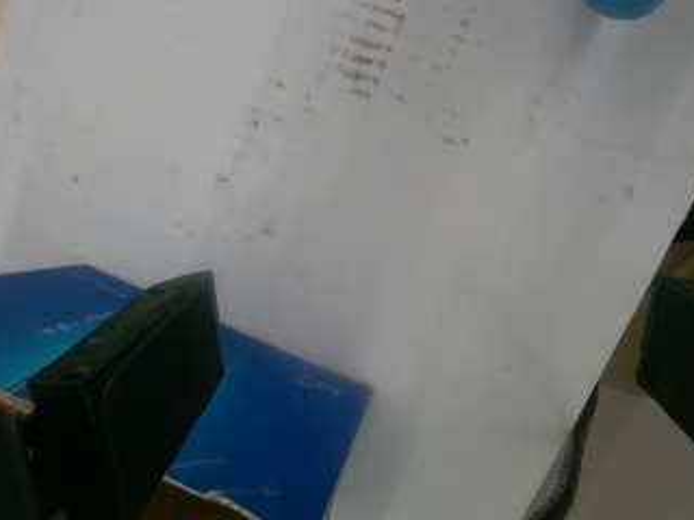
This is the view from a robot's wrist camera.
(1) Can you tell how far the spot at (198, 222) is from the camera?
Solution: 36 cm.
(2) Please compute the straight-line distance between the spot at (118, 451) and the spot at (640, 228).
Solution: 32 cm.
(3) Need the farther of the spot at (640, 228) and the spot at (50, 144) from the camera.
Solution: The spot at (50, 144).
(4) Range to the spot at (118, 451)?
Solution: 7 cm.
